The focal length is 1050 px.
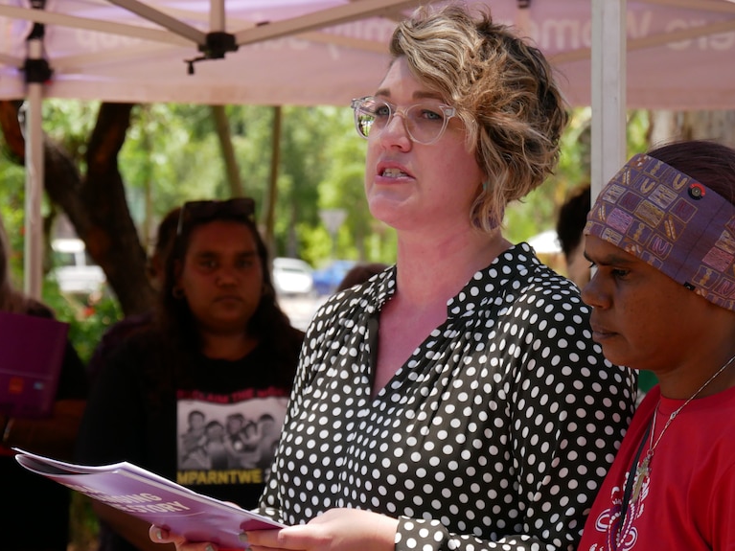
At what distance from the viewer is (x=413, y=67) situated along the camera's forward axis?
2116 mm

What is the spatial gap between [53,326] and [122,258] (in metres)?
3.32

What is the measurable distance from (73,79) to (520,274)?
3.72 m

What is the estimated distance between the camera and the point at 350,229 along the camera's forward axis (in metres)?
45.4

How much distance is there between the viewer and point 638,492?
64.4 inches

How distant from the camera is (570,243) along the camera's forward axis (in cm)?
446

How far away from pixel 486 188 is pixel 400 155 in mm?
191

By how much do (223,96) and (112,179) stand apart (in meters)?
2.01

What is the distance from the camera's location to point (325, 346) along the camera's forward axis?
239cm

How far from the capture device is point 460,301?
212 cm

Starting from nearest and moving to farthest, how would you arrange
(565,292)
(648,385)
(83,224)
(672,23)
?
1. (565,292)
2. (648,385)
3. (672,23)
4. (83,224)

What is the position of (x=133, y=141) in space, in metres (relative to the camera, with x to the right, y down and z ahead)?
(-3.27, -1.88, 14.68)

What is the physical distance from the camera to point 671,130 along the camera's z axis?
6932 millimetres

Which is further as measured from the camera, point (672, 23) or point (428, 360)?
point (672, 23)

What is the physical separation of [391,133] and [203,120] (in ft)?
69.3

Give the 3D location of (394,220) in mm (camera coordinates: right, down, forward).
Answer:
(55, -111, 2132)

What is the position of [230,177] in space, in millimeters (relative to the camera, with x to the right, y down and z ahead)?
(-1393, -994, 10645)

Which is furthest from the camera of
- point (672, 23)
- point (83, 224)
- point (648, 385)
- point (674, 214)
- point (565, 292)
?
point (83, 224)

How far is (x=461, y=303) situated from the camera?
6.95 feet

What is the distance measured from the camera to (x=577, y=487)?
5.93 ft

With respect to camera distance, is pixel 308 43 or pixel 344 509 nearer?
pixel 344 509

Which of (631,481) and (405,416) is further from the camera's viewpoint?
(405,416)

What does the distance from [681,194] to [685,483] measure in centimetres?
45
